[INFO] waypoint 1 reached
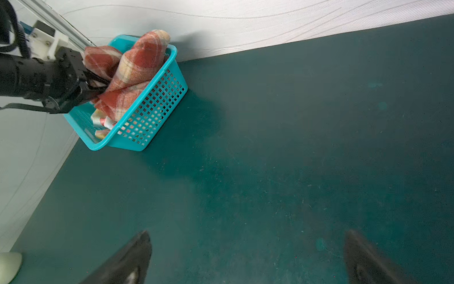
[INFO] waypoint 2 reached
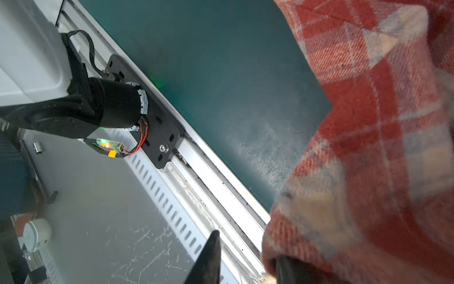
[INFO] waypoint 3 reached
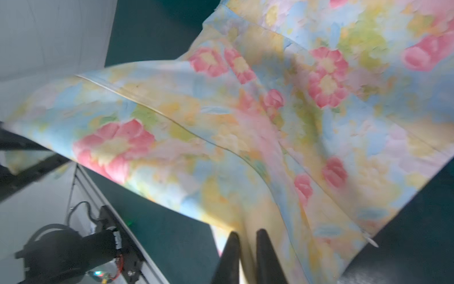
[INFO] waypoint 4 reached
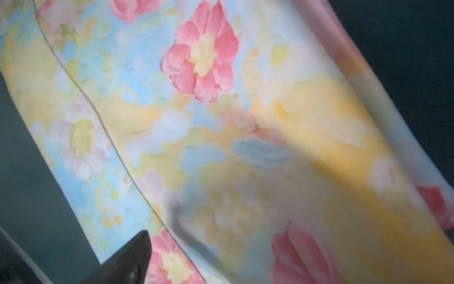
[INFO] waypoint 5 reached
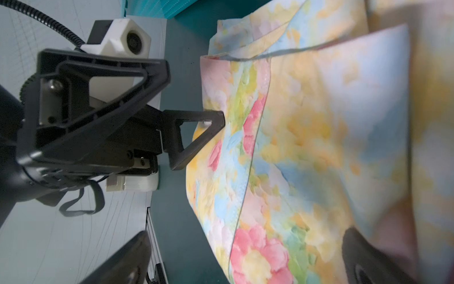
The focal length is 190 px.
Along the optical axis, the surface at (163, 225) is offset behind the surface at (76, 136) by 34.2 centimetres.
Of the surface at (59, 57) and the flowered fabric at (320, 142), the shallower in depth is the flowered fabric at (320, 142).
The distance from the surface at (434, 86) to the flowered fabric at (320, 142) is 5.0 centimetres.
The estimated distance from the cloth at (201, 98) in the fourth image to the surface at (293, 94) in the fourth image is 4.3 centimetres.
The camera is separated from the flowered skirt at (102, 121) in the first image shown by 47.4 centimetres.
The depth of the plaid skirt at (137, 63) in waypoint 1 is 39.2 centimetres.
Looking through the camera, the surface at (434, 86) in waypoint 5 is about 6.6 centimetres away.
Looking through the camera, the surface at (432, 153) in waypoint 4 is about 7.6 centimetres away.
